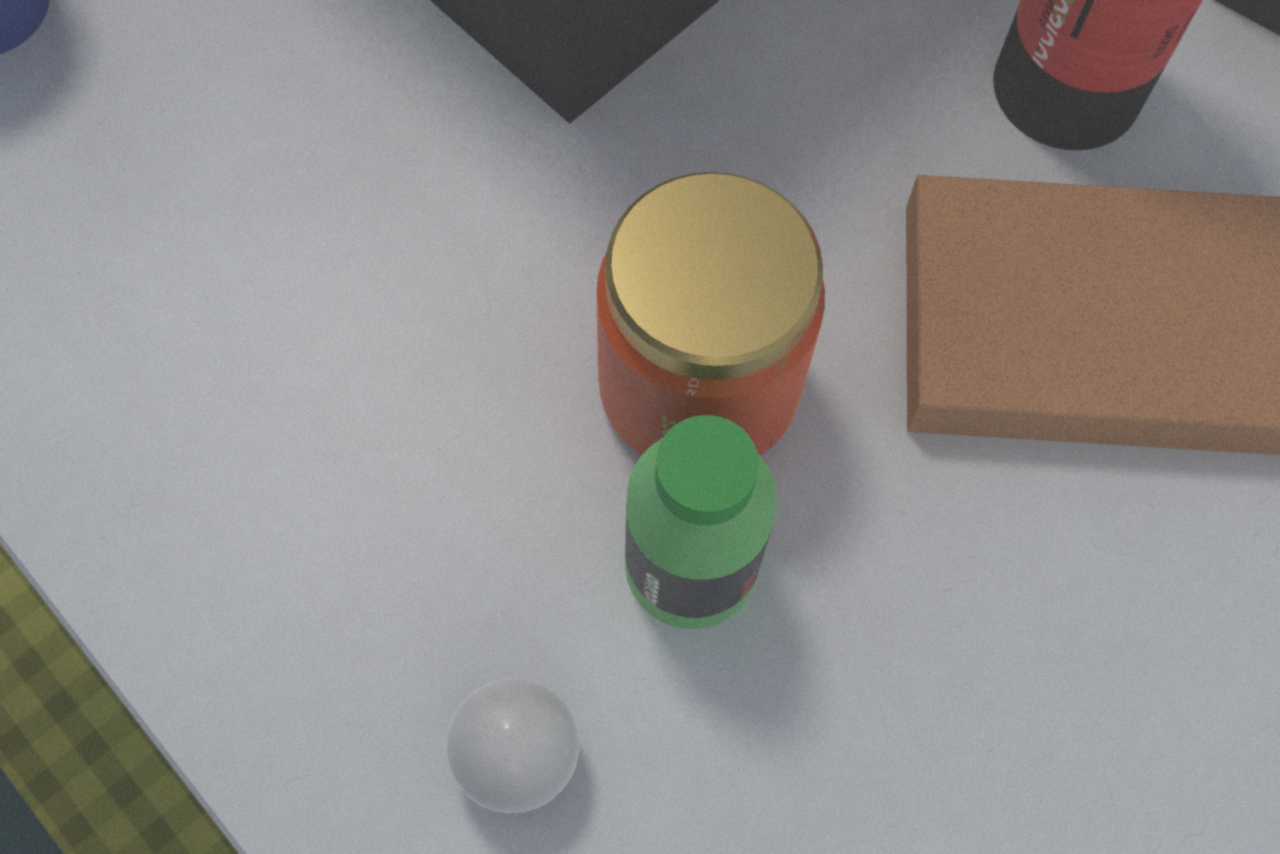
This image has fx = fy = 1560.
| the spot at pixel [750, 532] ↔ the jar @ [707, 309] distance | 2.7 inches. |
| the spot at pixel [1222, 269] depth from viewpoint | 22.3 inches. |
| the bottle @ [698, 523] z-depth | 18.1 inches. |
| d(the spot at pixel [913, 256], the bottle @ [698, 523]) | 6.7 inches. |
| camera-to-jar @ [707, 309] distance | 18.9 inches. |
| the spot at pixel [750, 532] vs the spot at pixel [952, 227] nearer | The spot at pixel [750, 532]. |
